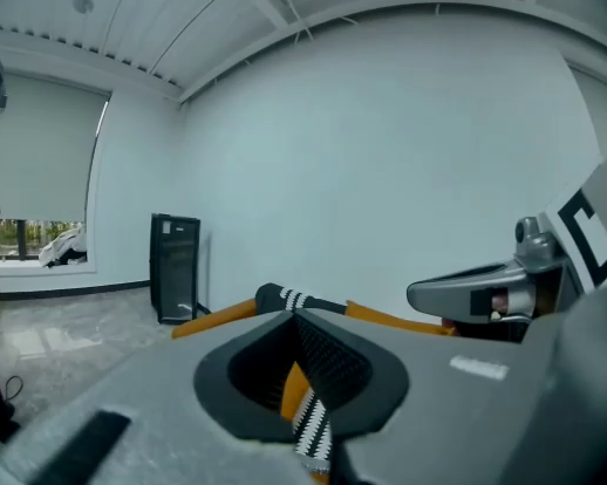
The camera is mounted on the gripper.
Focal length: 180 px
> Is it the dark cushion at (282,298) or the spot at (189,87) that's farther from the camera?
a) the spot at (189,87)
b) the dark cushion at (282,298)
a
> How much distance lies between the spot at (183,301) and the dark cushion at (282,298), point to point?
a) 1783 mm
b) 2922 mm
c) 1088 mm
c
> What's the camera's distance to the spot at (224,193)?
a) 2502 mm
b) 1416 mm
c) 801 mm
b
> Quick one: depth of the spot at (183,301)?
a) 727 mm
b) 1440 mm
b
> how far is it the spot at (361,253) to the spot at (320,144)
a) 683 mm
b) 2008 mm
c) 1171 mm
a
> The spot at (332,197) from the spot at (189,87), distance?
a) 18283 mm
b) 2470 mm
c) 9382 mm
d) 4814 mm
b
